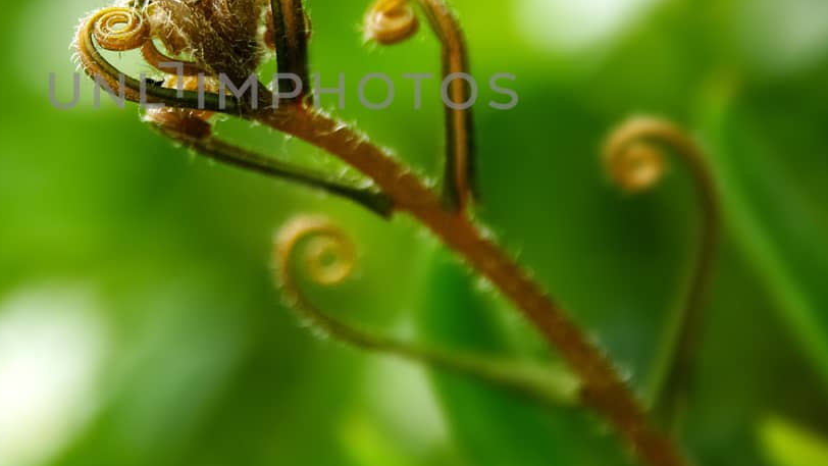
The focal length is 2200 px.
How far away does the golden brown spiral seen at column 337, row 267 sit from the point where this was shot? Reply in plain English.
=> The golden brown spiral seen at column 337, row 267 is at a depth of 10.7 centimetres.
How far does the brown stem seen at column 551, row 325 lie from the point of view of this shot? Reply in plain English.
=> The image puts the brown stem seen at column 551, row 325 at a depth of 10.1 centimetres.
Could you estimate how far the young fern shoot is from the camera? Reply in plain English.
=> The depth of the young fern shoot is 9.6 centimetres.
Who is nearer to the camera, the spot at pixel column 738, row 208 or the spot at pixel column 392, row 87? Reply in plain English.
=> Of the spot at pixel column 738, row 208 and the spot at pixel column 392, row 87, the one in front from the camera's view is the spot at pixel column 738, row 208.
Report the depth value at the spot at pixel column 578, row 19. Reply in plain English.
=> The spot at pixel column 578, row 19 sits 15.1 centimetres from the camera.
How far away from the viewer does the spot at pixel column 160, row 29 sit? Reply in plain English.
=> The distance from the camera to the spot at pixel column 160, row 29 is 9.6 centimetres.
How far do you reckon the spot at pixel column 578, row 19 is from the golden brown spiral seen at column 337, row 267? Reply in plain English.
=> The distance of the spot at pixel column 578, row 19 from the golden brown spiral seen at column 337, row 267 is about 5.0 centimetres.
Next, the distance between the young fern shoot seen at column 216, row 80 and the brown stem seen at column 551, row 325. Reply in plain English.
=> The segment joining the young fern shoot seen at column 216, row 80 and the brown stem seen at column 551, row 325 has a length of 2.0 centimetres.
